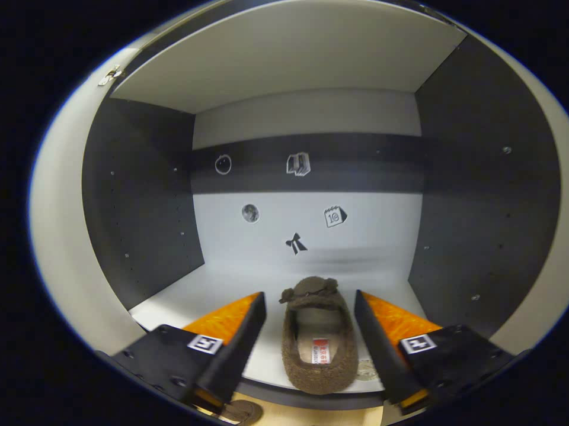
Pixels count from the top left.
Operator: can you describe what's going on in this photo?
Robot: a gripper with orange and black fingers is reaching toward a fuzzy brown slipper in an open cubby or cabinet. the cubby has dark side walls and a pale back with a dark band across it. a few small stickers are stuck on the back wall.
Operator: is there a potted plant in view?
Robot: no, there isn't one
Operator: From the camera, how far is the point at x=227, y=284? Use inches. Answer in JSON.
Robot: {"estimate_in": 15.2}
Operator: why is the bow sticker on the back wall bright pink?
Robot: it isn't pink, the bow on the back wall is dark, close to black.
